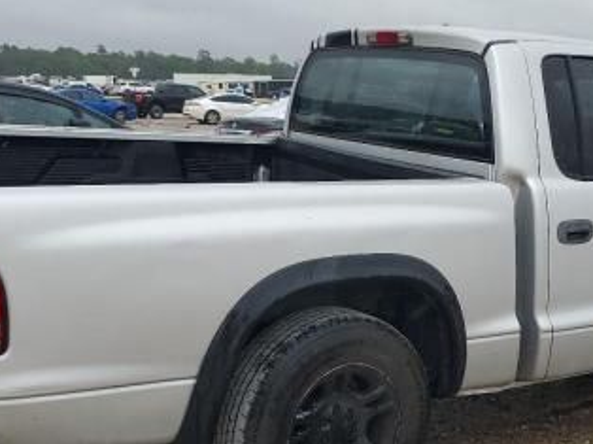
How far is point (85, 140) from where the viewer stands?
4.62 meters

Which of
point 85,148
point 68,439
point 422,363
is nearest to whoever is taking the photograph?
point 68,439

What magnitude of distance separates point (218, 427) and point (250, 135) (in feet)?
7.71

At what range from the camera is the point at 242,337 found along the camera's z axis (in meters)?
2.98

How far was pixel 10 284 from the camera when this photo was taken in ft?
8.70

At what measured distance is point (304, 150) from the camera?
186 inches

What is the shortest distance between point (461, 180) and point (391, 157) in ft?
2.21

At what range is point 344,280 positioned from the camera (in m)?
3.14

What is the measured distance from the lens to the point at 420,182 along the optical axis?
3348 mm

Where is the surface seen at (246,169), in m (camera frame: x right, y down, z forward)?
(-0.25, -0.27, 5.03)

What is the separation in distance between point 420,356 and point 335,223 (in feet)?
2.33

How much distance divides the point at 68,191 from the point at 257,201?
0.58 m

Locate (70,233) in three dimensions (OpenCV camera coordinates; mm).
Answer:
(-615, 33, 2713)

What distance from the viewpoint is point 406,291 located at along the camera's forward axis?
11.1 ft

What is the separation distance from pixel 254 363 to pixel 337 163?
1.59 meters

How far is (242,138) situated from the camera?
16.3ft

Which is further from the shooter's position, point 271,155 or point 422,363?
point 271,155

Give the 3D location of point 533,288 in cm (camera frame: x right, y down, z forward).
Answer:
(88, 24, 353)

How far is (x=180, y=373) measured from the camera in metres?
2.92

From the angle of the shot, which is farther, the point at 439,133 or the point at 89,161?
the point at 89,161

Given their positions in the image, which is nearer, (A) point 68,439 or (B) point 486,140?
(A) point 68,439

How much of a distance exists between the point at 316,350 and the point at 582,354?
1259mm

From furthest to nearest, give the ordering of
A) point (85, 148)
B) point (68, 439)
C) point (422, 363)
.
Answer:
1. point (85, 148)
2. point (422, 363)
3. point (68, 439)
